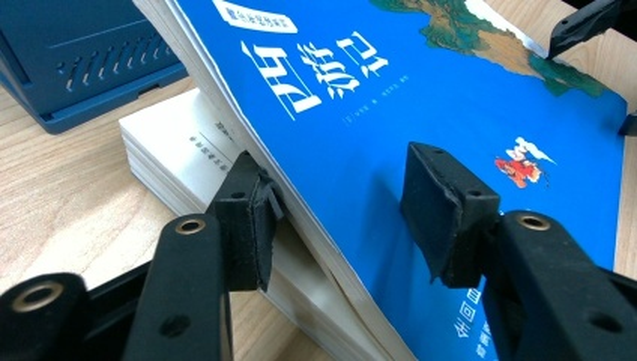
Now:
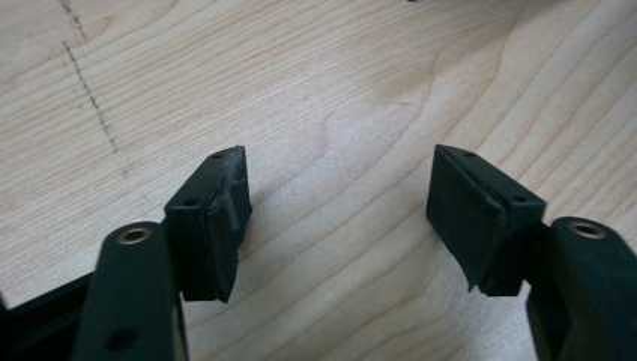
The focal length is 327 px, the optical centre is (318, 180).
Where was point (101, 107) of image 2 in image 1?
out of view
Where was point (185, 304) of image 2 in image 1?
on the gripper
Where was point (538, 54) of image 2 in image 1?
hidden
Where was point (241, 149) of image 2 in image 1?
on the gripper
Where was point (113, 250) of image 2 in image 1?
on the gripper
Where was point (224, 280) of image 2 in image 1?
on the gripper
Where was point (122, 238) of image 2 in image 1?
on the gripper
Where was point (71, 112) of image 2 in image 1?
out of view
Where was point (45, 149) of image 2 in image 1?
out of view
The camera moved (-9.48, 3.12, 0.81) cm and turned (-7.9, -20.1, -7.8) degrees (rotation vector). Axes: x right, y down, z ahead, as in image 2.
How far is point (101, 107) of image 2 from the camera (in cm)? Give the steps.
Same point in image 1: out of view, so can't triangulate
Estimated depth ≈ 12.6 cm
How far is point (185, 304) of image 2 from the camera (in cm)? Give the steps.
Same point in image 1: it moves with the camera, so can't triangulate
Estimated depth ≈ 9.8 cm
